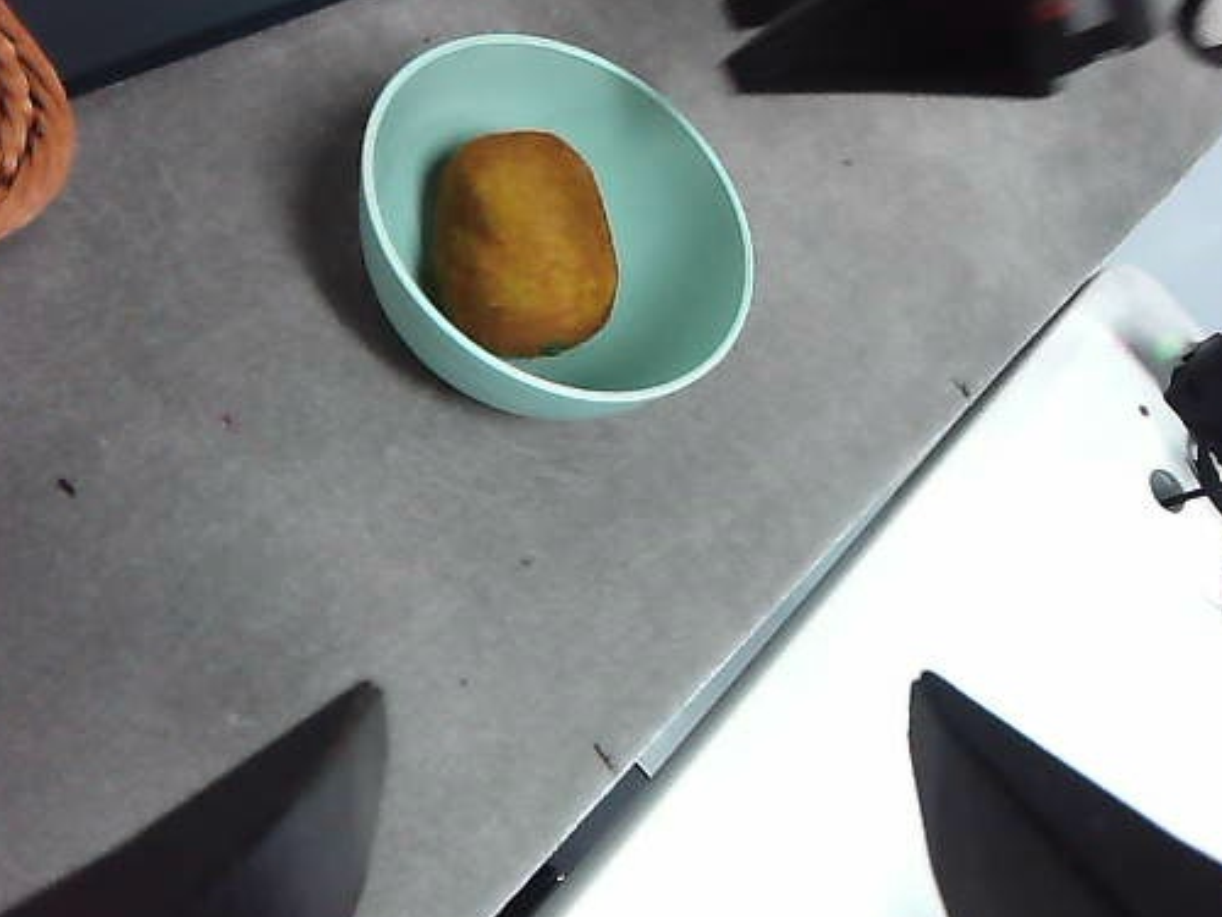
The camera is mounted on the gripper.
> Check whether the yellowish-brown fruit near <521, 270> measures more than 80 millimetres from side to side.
No.
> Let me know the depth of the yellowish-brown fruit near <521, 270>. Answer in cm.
31.4 centimetres.
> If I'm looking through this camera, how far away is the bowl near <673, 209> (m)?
0.364 metres.
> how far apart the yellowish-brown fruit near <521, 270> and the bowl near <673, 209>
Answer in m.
0.072 metres.
